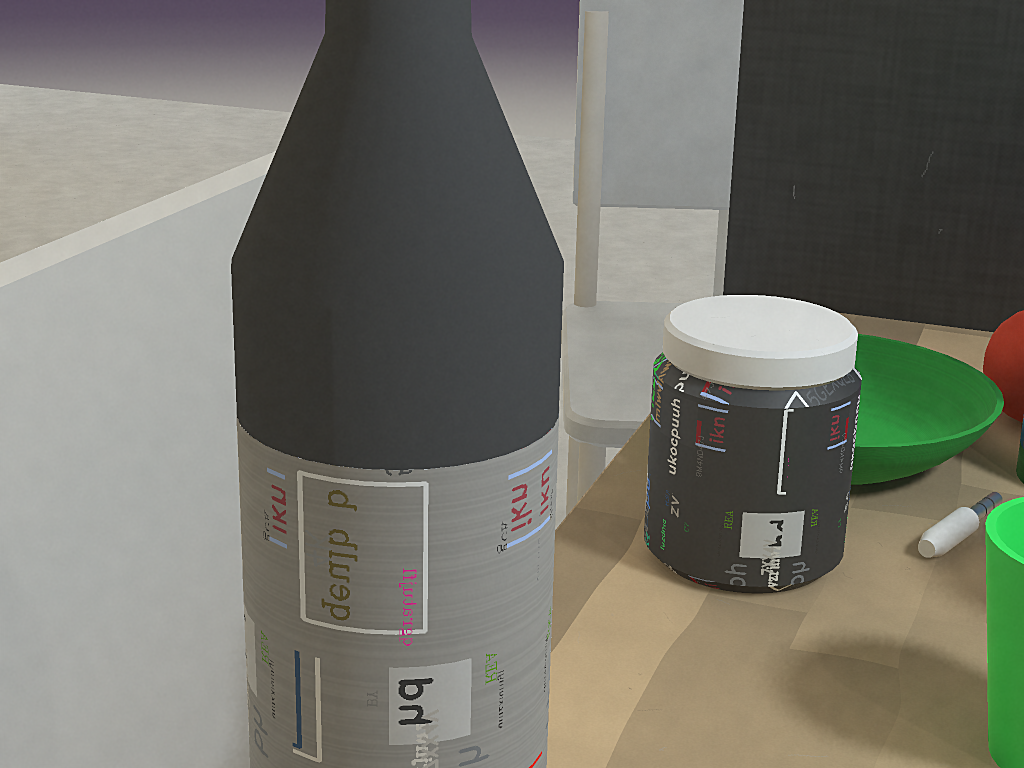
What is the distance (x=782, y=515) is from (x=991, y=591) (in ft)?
0.38

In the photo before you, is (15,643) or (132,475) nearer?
(15,643)

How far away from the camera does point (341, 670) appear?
0.37 metres

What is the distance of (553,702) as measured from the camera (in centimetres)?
54.3

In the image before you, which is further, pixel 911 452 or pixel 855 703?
pixel 911 452

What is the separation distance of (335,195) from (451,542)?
3.15 inches

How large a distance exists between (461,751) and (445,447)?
7.7 centimetres

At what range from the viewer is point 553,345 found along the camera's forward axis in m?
0.36

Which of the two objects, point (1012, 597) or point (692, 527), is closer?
point (1012, 597)

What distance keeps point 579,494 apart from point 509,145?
134.9 centimetres

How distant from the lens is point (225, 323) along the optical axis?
29.89 inches

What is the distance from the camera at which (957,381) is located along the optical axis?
76.6cm

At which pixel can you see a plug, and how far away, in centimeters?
(956,527), 65.6 centimeters

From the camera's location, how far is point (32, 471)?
2.071 ft

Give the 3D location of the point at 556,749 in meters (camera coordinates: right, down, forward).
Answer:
(0.014, 0.117, 0.517)

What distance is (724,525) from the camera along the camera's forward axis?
0.61m

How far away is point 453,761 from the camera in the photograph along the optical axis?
37.7cm

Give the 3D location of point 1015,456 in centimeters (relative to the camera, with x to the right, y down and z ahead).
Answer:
(23.5, 3.4, 75.5)
